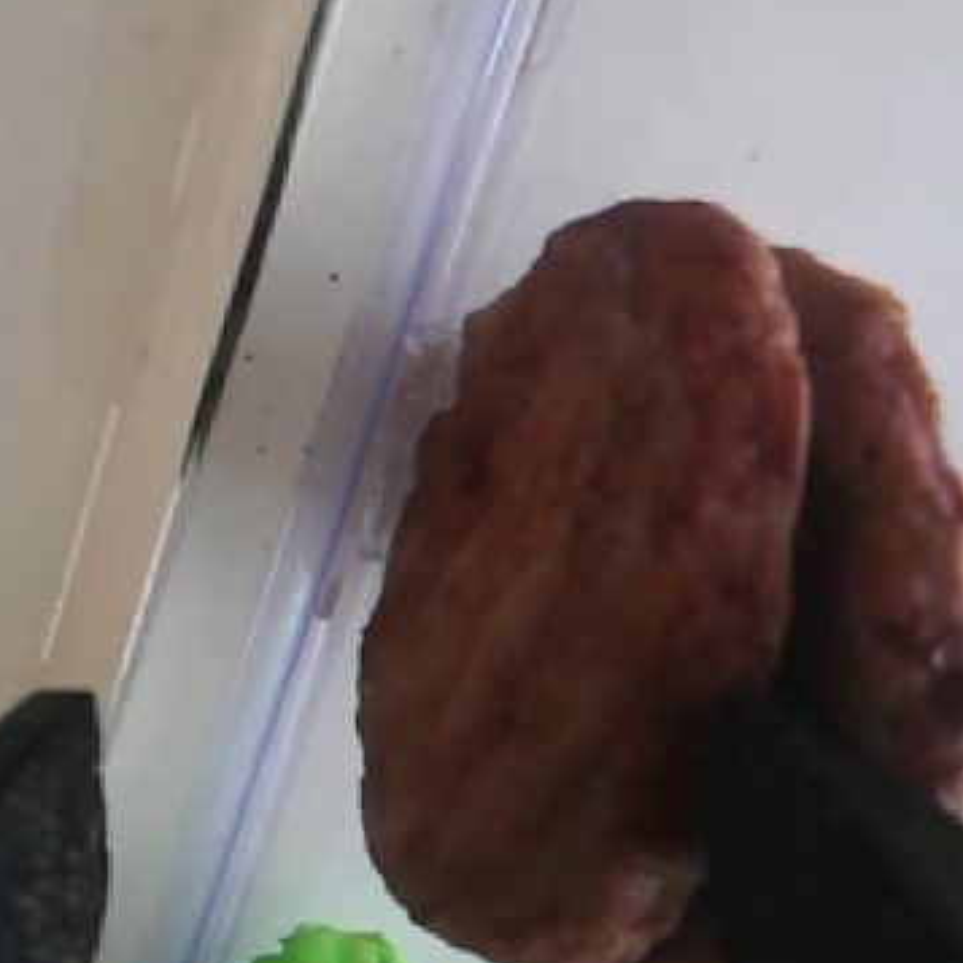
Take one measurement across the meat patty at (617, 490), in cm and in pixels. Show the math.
Physical size ~ 7.5 cm
Edges: (482, 952), (701, 207)
Size in the image = sqrt((701 - 482)**2 + (952 - 207)**2) = 777 px
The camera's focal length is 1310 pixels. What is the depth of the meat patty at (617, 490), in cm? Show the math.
Depth = focal length * physical size / size in the image = 1310 * 7.5 / 777 = 12.6 cm
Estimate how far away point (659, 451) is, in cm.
12.0
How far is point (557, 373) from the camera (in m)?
0.131
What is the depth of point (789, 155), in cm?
19.4
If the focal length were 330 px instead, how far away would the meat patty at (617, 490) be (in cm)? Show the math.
Depth = focal length * physical size / size in the image = 330 * 7.5 / 777 = 3.2 cm
